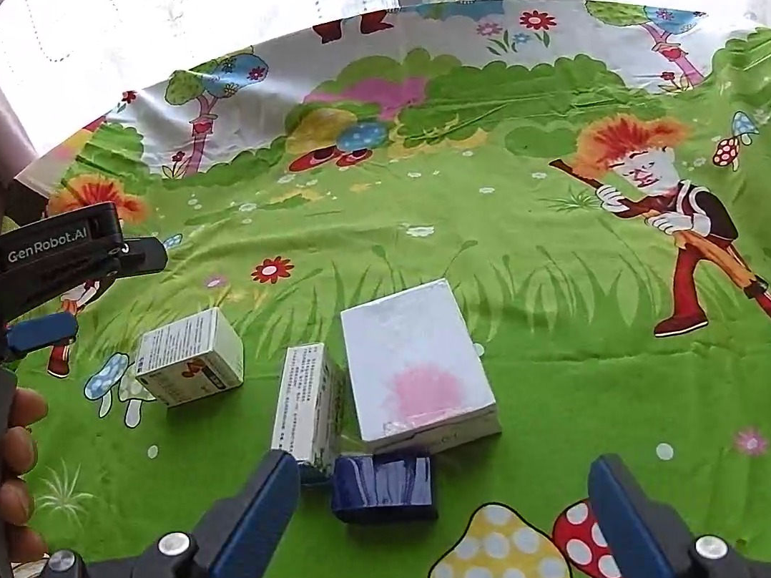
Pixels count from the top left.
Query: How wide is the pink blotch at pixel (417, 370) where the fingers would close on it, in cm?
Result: About 3.6 centimeters.
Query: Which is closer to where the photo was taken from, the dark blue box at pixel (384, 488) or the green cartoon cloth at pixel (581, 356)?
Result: The dark blue box is nearer.
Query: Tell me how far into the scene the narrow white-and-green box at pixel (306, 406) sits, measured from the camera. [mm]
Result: Looks like 216 millimeters.
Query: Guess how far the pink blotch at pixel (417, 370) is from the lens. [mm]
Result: It's roughly 219 millimeters from the lens.
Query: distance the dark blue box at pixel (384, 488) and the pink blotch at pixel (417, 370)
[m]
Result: It's about 0.060 meters.
